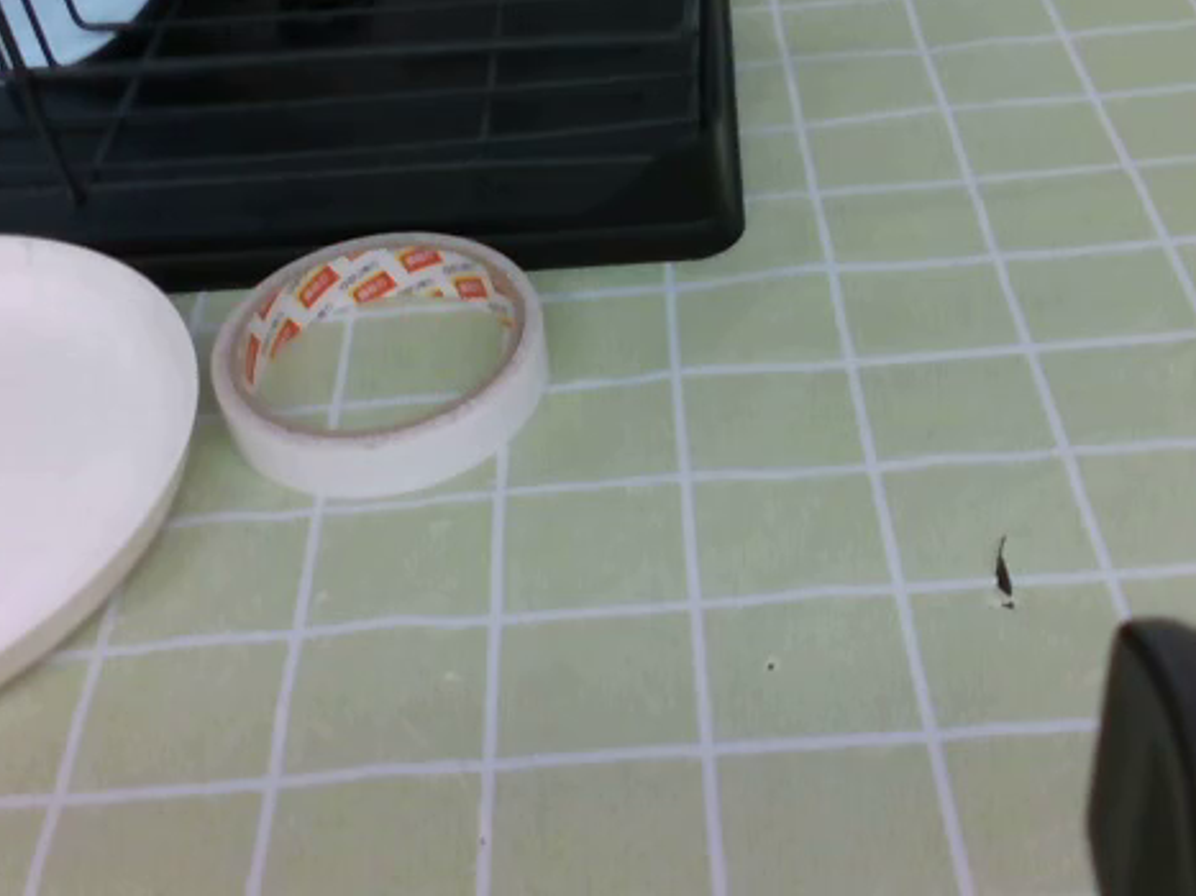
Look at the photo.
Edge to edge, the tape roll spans 9cm.
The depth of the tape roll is 46cm.
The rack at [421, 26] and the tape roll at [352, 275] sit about 13cm from each other.
